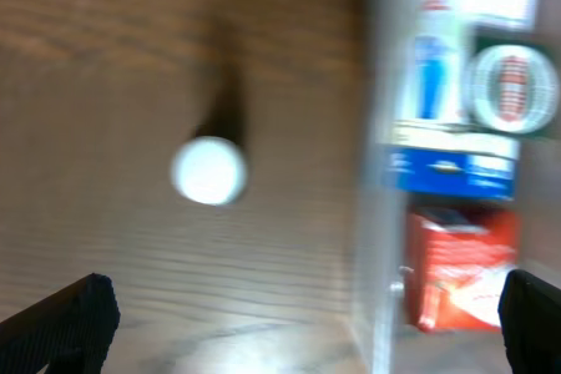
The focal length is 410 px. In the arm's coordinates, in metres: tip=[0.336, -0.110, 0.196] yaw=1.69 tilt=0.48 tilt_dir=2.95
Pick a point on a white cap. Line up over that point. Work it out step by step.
White cap: pixel (208, 167)
Going straight down, the gripper lands at: (253, 195)
Offset right in the image: about -0.025 m
Offset up in the image: about 0.025 m
Image right, in the arm's axes = (cos(yaw), sin(yaw)) = (cos(1.69), sin(1.69)) = (-0.119, 0.993)
Image up, in the arm's axes = (-sin(yaw), cos(yaw)) = (-0.993, -0.119)
Move = offset right * image right + offset up * image up = -0.025 * (-0.119, 0.993) + 0.025 * (-0.993, -0.119) = (-0.022, -0.028) m
New position = tip + move = (0.336, -0.110) + (-0.022, -0.028) = (0.314, -0.138) m
Length of the move = sqrt((-0.022)^2 + (-0.028)^2) = 0.036 m
Lined up before moving (within 0.02 m)? 0.036 >= 0.02, so no
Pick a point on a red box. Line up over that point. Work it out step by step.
Red box: pixel (460, 242)
Going straight down, the gripper lands at: (253, 195)
Offset right in the image: about 0.138 m
Offset up in the image: about -0.028 m
Image right, in the arm's axes = (cos(yaw), sin(yaw)) = (cos(1.69), sin(1.69)) = (-0.119, 0.993)
Image up, in the arm's axes = (-sin(yaw), cos(yaw)) = (-0.993, -0.119)
Move = offset right * image right + offset up * image up = 0.138 * (-0.119, 0.993) + (-0.028) * (-0.993, -0.119) = (0.011, 0.140) m
New position = tip + move = (0.336, -0.110) + (0.011, 0.140) = (0.347, 0.030) m
Length of the move = sqrt(0.011^2 + 0.140^2) = 0.140 m
Lined up before moving (within 0.02 m)? 0.140 >= 0.02, so no
